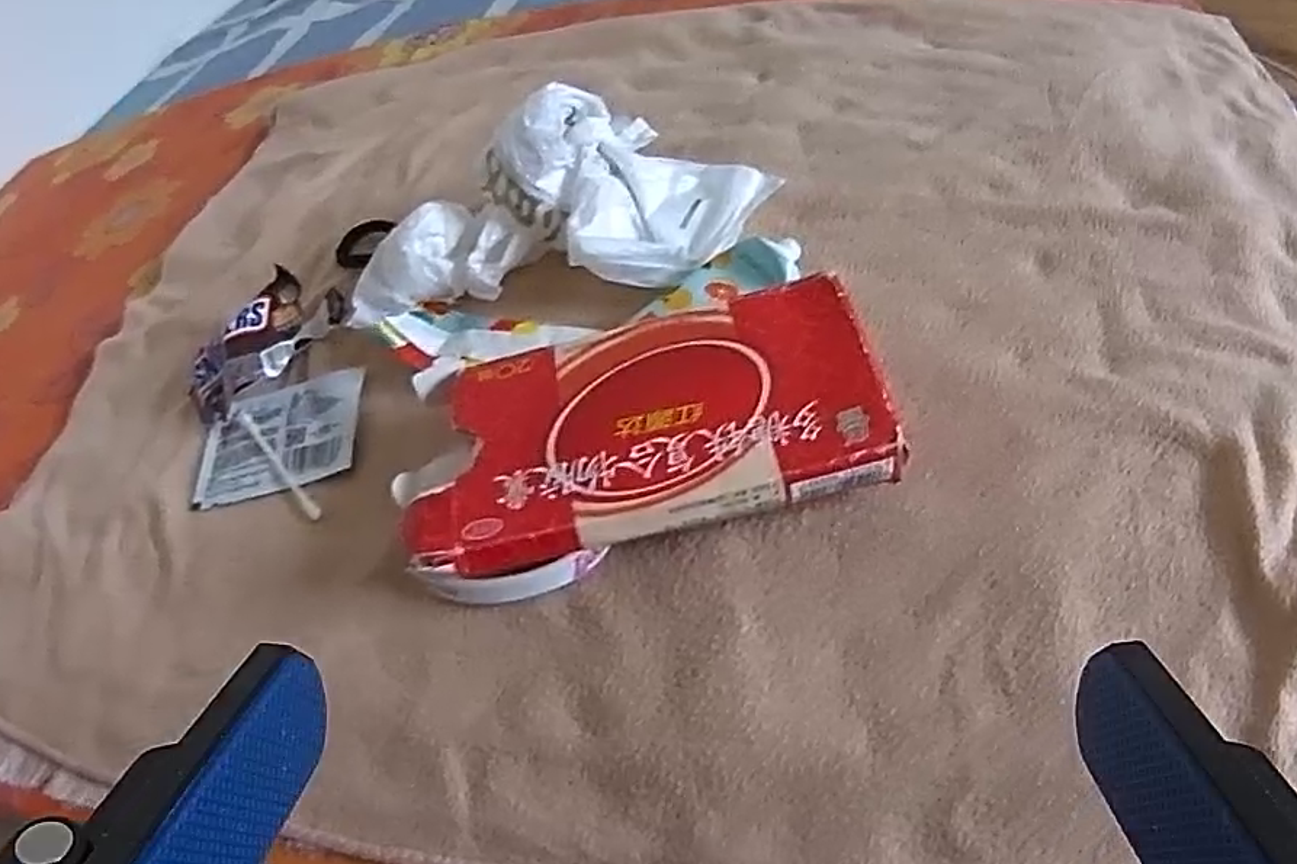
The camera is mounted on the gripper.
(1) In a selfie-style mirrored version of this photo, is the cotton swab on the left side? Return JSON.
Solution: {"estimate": "no"}
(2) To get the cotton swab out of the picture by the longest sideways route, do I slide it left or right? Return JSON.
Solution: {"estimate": "right"}
